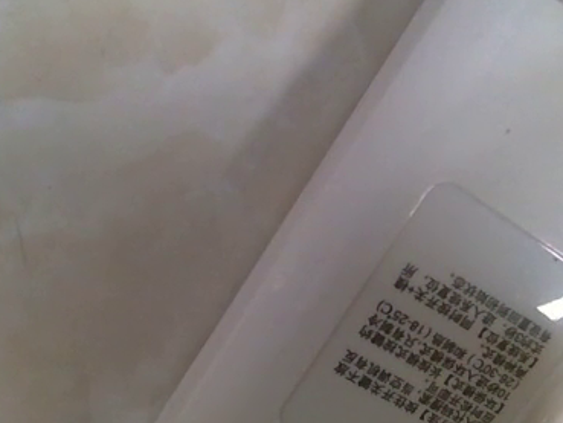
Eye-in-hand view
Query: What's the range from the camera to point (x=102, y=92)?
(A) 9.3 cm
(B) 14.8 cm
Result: A
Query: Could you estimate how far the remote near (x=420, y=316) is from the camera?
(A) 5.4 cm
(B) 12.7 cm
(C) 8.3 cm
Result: C
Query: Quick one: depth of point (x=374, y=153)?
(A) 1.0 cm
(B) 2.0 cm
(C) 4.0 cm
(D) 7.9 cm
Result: D
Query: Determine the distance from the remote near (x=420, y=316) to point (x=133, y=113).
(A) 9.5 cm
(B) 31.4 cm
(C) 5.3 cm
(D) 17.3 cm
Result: C
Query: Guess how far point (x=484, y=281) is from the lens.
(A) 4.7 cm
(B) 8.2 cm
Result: B
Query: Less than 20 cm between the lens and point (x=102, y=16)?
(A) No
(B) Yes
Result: B
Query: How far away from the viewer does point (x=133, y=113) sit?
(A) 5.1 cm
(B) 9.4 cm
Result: B
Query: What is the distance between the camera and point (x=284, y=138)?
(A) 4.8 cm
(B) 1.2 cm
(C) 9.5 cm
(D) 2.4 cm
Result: C
